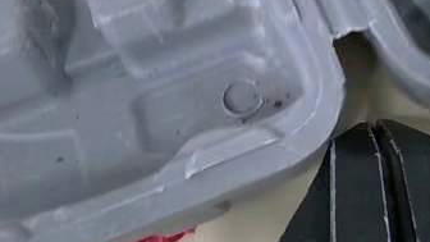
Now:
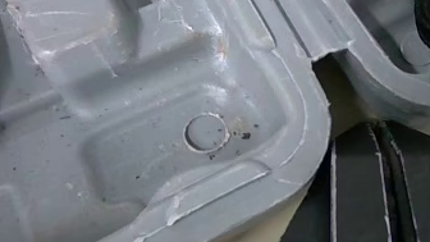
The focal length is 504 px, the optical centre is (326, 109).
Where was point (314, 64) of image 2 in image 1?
[335, 41]
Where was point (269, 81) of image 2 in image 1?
[292, 55]
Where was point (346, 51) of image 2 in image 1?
[368, 30]
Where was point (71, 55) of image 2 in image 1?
[124, 21]
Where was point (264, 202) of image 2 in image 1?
[271, 166]
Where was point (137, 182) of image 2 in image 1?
[177, 137]
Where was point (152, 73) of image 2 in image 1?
[196, 41]
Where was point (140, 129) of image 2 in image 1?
[181, 91]
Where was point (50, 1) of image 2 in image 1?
out of view
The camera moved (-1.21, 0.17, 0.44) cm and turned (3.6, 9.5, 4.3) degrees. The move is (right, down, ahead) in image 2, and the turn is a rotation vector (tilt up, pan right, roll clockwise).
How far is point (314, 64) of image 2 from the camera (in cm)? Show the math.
Match in image 1: (335, 41)
Lens distortion: small
Corrected for the turn = (335, 41) rotated by (-3.6, -9.5, -4.3) degrees = (247, 75)
Parallax in x = 247 - 314 = -67 px
Pixels from centre = 247 - 326 = -79 px
Depth = (focal length * move right - pixels from centre * move ahead) / parallax = (504 * (-1.21) - (-79) * 0.44) / (-67) = (-609.84 - (-34.76)) / (-67) = -575.08 / (-67) = 8.6 cm
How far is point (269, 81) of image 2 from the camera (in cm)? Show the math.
Match in image 1: (292, 55)
Lens distortion: small
Corrected for the turn = (292, 55) rotated by (-3.6, -9.5, -4.3) degrees = (204, 92)
Parallax in x = 204 - 269 = -65 px
Pixels from centre = 204 - 326 = -122 px
Depth = (focal length * move right - pixels from centre * move ahead) / parallax = (504 * (-1.21) - (-122) * 0.44) / (-65) = (-609.84 - (-53.68)) / (-65) = -556.16 / (-65) = 8.6 cm
